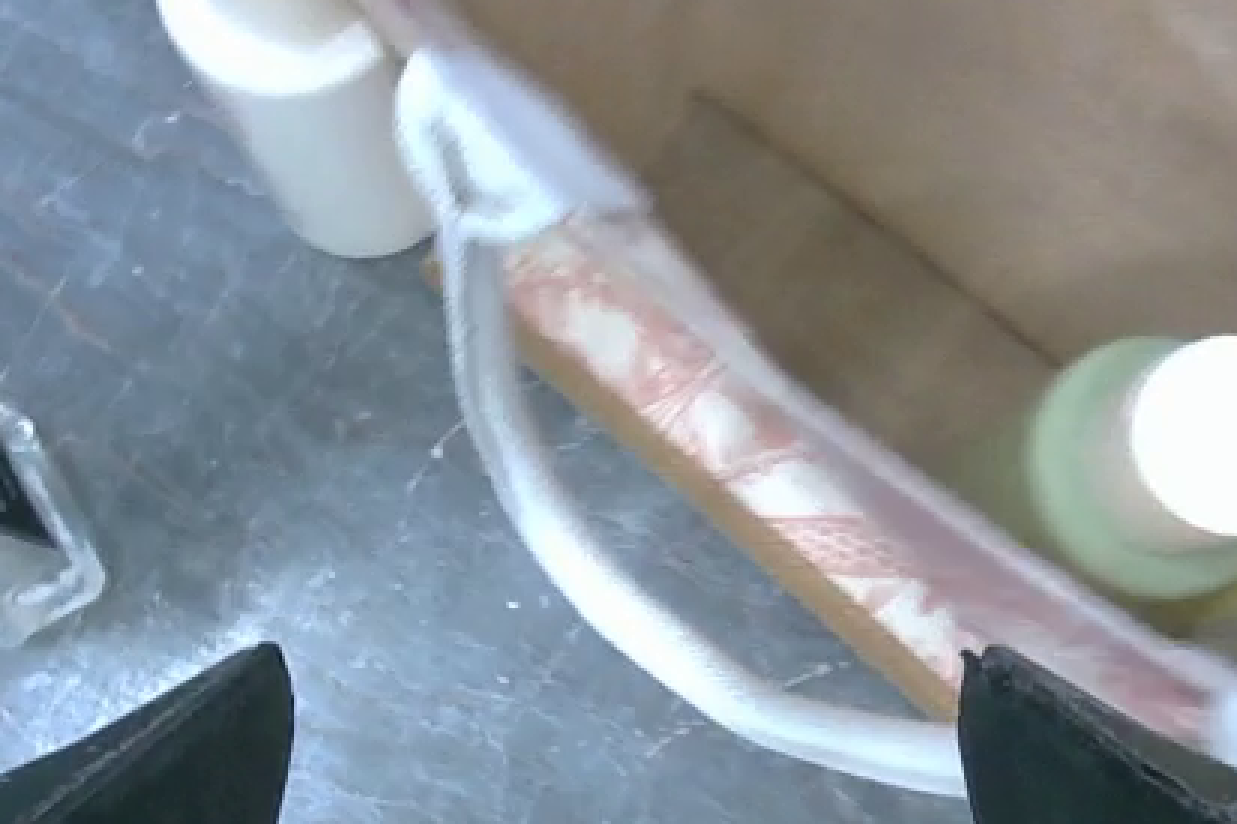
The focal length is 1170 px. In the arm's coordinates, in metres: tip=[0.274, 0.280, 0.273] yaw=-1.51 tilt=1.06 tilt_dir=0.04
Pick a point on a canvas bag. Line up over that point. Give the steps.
Canvas bag: pixel (971, 106)
Going straight down, the gripper lands at: (595, 731)
Error right in the picture: about 0.112 m
Error up in the picture: about 0.185 m
Picture right, in the arm's axes = (cos(yaw), sin(yaw)) = (cos(-1.51), sin(-1.51)) = (0.061, -0.998)
Picture up, in the arm's axes = (-sin(yaw), cos(yaw)) = (0.998, 0.061)
Move = error right * picture right + error up * picture up = 0.112 * (0.061, -0.998) + 0.185 * (0.998, 0.061) = (0.191, -0.100) m
Target = tip + move = (0.274, 0.280) + (0.191, -0.100) = (0.465, 0.180) m
Length of the move = sqrt(0.191^2 + (-0.100)^2) = 0.216 m
Lined up before the move (within 0.02 m)? 0.216 >= 0.02, so no
